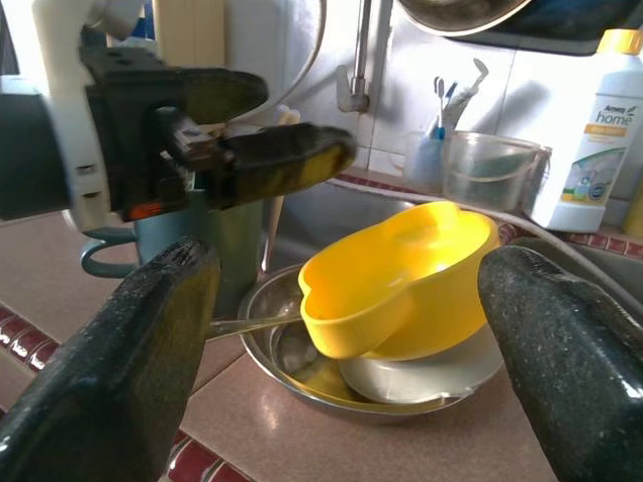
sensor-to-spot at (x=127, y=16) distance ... 157 millimetres
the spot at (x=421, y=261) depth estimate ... 264 millimetres
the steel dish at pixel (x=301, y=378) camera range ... 217 millimetres
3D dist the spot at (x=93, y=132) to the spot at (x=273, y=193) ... 69 millimetres
